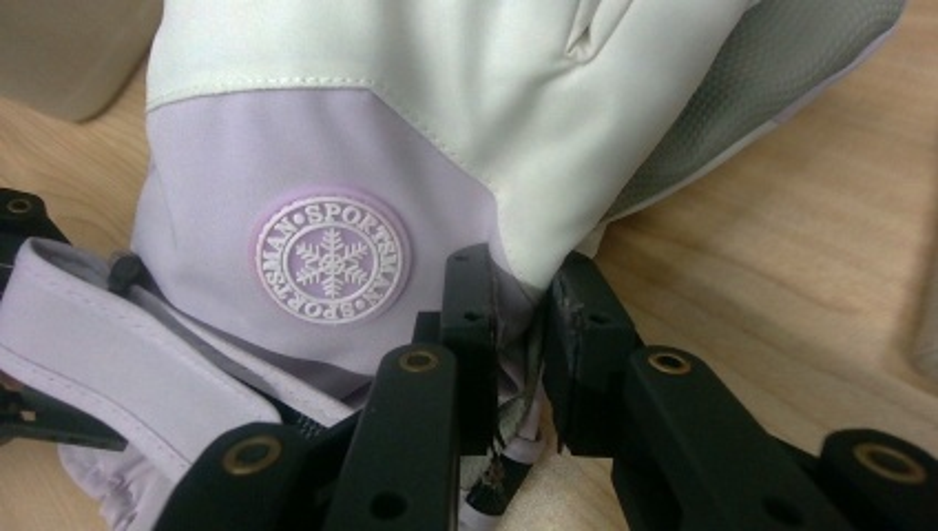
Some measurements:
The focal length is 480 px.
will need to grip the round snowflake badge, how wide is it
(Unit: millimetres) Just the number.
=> 27
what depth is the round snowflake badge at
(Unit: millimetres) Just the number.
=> 88
